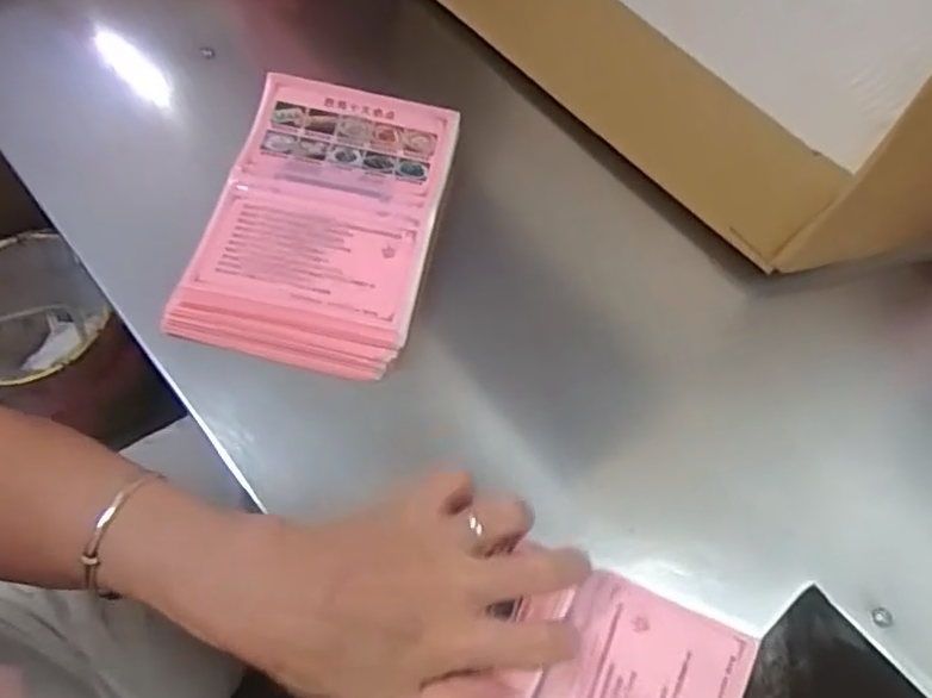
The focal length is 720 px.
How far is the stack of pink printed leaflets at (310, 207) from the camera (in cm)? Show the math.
Endpoints: (346, 86), (275, 360)
Real size ≈ 17.1 cm
Size in the image = sqrt((346 - 275)^2 + (360 - 86)^2) = 283 px
Depth = focal length * real size / size in the image = 720 * 17.1 / 283 = 43.5 cm
